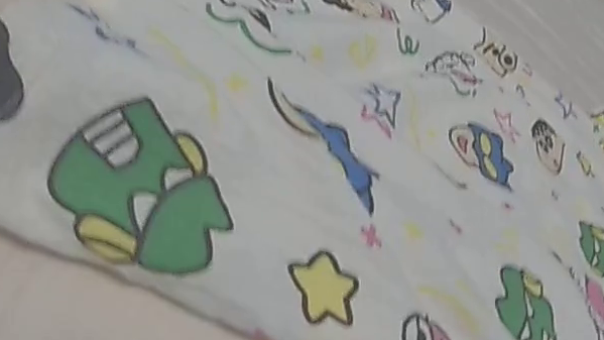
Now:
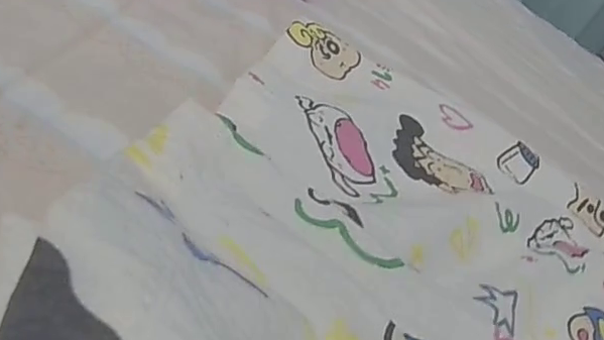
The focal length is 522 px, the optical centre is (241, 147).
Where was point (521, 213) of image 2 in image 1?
[423, 41]
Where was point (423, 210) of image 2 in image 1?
[327, 24]
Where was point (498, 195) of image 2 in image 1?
[404, 25]
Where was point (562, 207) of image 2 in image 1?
[467, 46]
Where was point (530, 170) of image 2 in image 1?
[442, 12]
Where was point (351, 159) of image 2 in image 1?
out of view
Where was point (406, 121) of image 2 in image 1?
out of view
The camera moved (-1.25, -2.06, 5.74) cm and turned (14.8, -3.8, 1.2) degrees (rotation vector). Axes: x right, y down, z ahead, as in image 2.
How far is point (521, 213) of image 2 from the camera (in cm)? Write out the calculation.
In image 1: (423, 41)
Lens distortion: too large to triangulate
Depth ≈ 25.2 cm
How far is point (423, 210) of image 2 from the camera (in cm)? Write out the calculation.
In image 1: (327, 24)
Lens distortion: small
Corrected for the turn = (327, 24) rotated by (-14.8, 3.8, -1.2) degrees = (359, 158)
Parallax in x = 359 - 423 = -64 px
Pixels from centre = 359 - 241 = 118 px
Depth = (focal length * move right - pixels from centre * move ahead) / parallax = (522 * (-1.25) - 118 * 5.74) / (-64) = (-652.5 - 677.32) / (-64) = -1329.82 / (-64) = 20.8 cm
